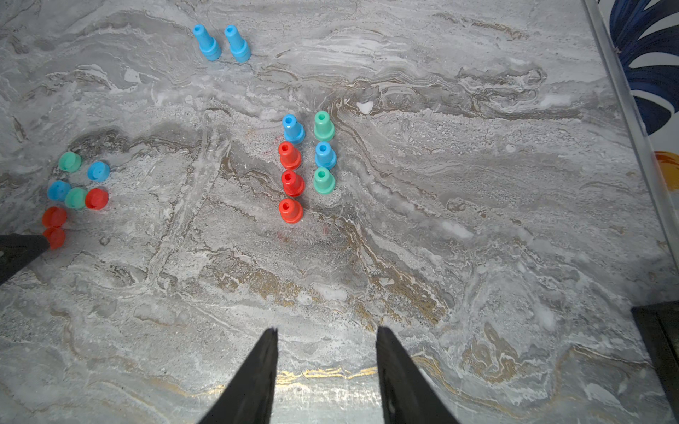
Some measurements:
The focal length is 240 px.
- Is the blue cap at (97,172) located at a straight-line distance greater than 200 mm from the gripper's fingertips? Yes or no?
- Yes.
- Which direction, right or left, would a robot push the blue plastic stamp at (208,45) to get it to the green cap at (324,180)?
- Right.
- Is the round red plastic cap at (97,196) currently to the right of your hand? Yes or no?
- No.
